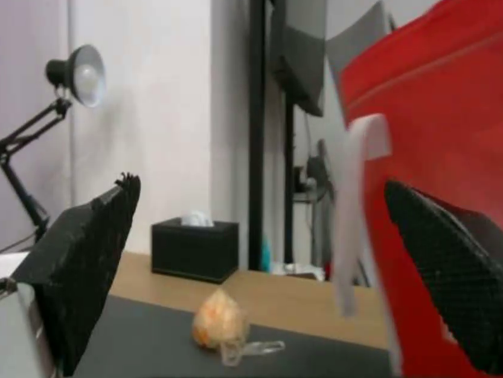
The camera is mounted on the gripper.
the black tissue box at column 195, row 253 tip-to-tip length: 221 millimeters
